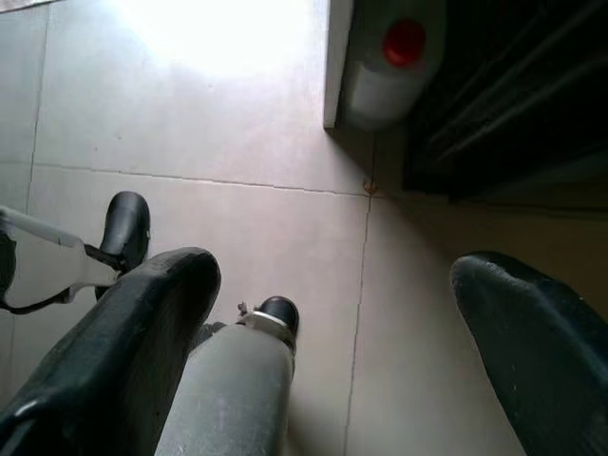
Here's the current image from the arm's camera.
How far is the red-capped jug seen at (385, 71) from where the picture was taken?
The distance from the camera to the red-capped jug seen at (385, 71) is 43.2cm.

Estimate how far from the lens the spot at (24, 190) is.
The spot at (24, 190) is at a depth of 66.7cm.

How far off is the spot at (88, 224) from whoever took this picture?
The distance between the lens and the spot at (88, 224) is 65.4cm.

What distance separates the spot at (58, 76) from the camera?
From where the picture was taken, the spot at (58, 76) is about 65.7cm away.

